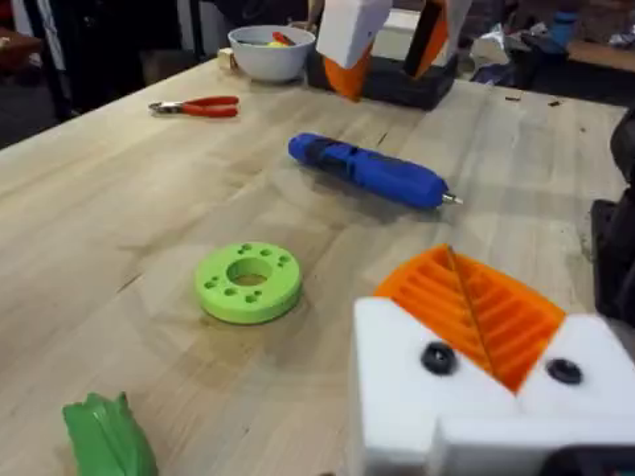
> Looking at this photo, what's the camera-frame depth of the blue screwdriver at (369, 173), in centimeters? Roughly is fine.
I'd estimate 54 cm.
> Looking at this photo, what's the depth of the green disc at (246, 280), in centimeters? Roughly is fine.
I'd estimate 42 cm.
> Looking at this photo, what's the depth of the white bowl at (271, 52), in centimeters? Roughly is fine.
I'd estimate 80 cm.
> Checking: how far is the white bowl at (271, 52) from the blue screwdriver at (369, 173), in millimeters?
I'd say 378 mm.
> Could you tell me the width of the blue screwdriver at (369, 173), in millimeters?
About 46 mm, judging by the image.
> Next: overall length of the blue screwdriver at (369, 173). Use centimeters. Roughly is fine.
It's about 21 cm long.
